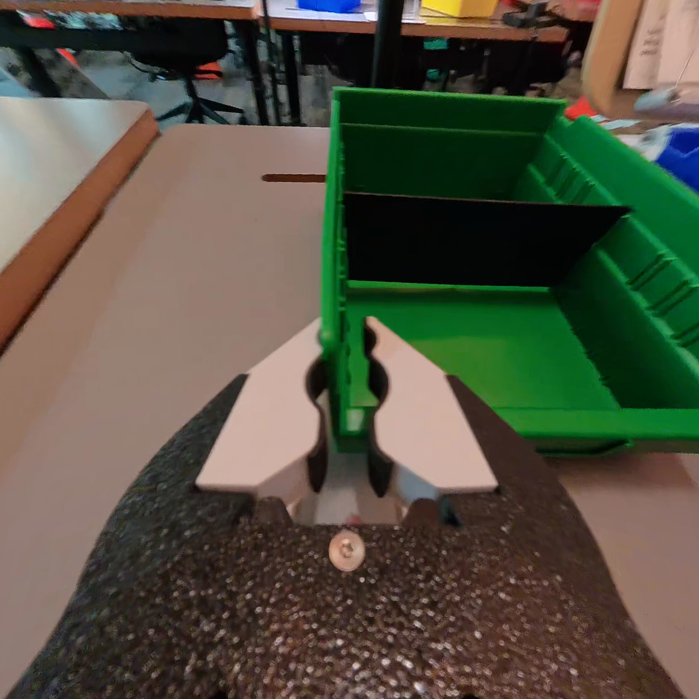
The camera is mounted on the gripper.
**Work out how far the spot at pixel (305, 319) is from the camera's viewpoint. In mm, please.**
The spot at pixel (305, 319) sits about 238mm away.

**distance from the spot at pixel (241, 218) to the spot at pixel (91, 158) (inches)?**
7.1in

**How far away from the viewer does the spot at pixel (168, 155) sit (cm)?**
39.1cm or so.

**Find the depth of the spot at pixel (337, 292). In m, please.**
0.127m or so.

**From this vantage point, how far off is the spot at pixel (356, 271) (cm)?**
It's about 23.7cm away.

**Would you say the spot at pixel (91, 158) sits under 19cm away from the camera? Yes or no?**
no

